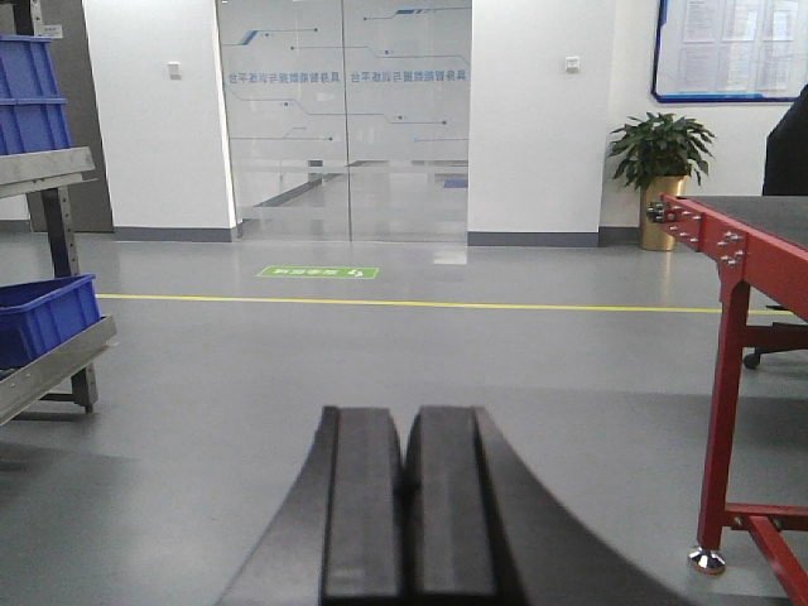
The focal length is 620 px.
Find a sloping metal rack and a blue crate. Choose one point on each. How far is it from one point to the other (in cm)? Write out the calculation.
Sloping metal rack: pixel (43, 171), depth ≈ 168.6 cm
Blue crate: pixel (27, 68), depth ≈ 168.6 cm
Gap in the image plane ≈ 27.9 cm
Depth gap = 168.6 − 168.6 = 0.0 cm
Distance = √(gap in the image plane² + depth gap²) = √(27.9² + 0.0²) = 27.9 cm
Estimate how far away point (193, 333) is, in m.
2.895
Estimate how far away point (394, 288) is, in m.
3.573
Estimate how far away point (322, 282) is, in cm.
370.5
